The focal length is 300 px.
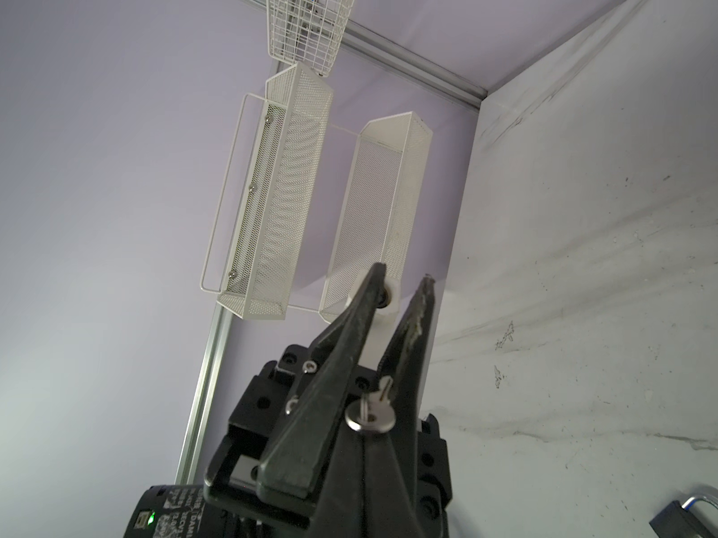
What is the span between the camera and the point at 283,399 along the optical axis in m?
0.149

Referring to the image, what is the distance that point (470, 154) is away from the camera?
64.2 cm

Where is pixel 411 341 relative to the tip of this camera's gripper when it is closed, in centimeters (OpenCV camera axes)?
(1.8, -2.5, 0.6)

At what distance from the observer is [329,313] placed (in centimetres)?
55.0

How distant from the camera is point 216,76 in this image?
500mm

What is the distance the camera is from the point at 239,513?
119 millimetres

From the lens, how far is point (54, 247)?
459 millimetres

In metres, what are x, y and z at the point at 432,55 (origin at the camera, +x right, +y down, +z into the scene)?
(0.143, -0.387, 0.571)

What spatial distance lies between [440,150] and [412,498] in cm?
62.9

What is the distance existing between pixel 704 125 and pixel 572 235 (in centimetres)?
13.7

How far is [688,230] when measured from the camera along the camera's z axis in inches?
10.31

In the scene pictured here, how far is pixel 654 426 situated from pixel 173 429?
63.0 cm

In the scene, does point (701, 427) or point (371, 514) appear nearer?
point (371, 514)

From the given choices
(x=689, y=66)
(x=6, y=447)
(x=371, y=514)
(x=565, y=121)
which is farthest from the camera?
(x=6, y=447)

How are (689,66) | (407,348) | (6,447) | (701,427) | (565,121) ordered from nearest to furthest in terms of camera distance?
(407,348)
(701,427)
(689,66)
(565,121)
(6,447)

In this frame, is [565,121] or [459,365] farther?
[459,365]

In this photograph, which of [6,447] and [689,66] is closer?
[689,66]

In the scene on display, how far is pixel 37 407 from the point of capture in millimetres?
466

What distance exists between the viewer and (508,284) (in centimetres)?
44.4

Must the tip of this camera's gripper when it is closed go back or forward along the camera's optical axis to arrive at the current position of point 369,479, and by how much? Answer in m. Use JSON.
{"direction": "back", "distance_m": 0.025}

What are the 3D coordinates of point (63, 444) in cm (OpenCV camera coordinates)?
(-45.6, 25.3, 47.7)

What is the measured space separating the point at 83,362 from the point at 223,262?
252 millimetres

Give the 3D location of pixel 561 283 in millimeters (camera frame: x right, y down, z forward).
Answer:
(247, 16, 367)

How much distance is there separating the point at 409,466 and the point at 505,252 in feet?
1.400

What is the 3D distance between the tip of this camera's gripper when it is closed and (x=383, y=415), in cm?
1.1

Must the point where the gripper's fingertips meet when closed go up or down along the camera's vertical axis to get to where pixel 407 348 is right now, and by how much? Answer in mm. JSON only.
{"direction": "up", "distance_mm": 23}

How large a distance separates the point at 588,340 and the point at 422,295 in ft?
1.052
